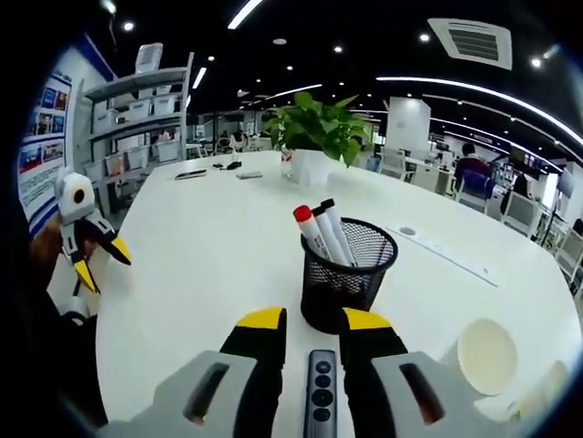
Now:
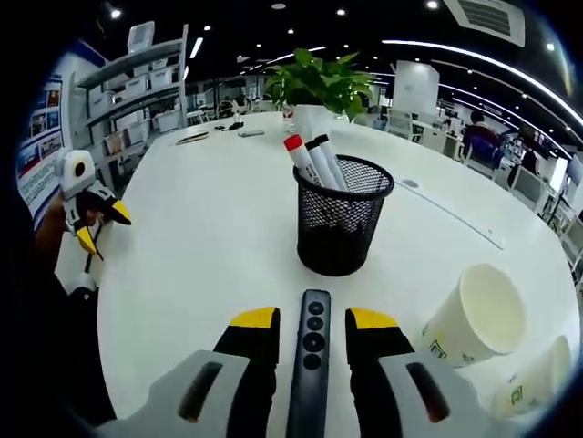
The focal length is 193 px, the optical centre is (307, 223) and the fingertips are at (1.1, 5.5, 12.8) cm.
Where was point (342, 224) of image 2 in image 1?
[347, 286]
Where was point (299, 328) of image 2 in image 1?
[307, 385]
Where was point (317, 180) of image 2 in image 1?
[324, 249]
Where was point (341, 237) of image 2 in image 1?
[346, 302]
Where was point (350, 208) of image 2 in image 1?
[357, 280]
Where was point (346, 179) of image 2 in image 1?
[350, 244]
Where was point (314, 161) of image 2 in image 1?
[321, 230]
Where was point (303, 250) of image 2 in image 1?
[308, 310]
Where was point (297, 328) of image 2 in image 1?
[305, 383]
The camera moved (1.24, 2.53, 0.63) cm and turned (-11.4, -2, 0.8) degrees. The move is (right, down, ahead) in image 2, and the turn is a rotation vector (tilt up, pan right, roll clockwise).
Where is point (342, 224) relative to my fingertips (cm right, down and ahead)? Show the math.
Same point in image 1: (347, 286)
Lens distortion: too large to triangulate
Depth ≈ 15.0 cm
Right of the camera = (x - centre x) · depth / focal length = (342 - 307) · 15.0 / 193 = 2.7 cm
Down from the camera = (y - centre y) · depth / focal length = (224 - 223) · 15.0 / 193 = 0.1 cm
From the fingertips = (right, down, depth) - fingertips = (2.7, 0.1, 15.0) - (1.1, 5.5, 12.8) = (1.6, -5.4, 2.2) cm
Between the fingers? no
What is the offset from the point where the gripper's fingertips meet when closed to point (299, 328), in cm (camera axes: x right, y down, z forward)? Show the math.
Same point in image 1: (307, 385)
Lens distortion: too large to triangulate
Depth ≈ 13.4 cm
Right of the camera ≈ -0.6 cm
Down from the camera ≈ 8.2 cm
From the fingertips = (right, down, depth) - fingertips = (-0.6, 8.2, 13.4) - (1.1, 5.5, 12.8) = (-1.7, 2.7, 0.6) cm
Between the fingers? no
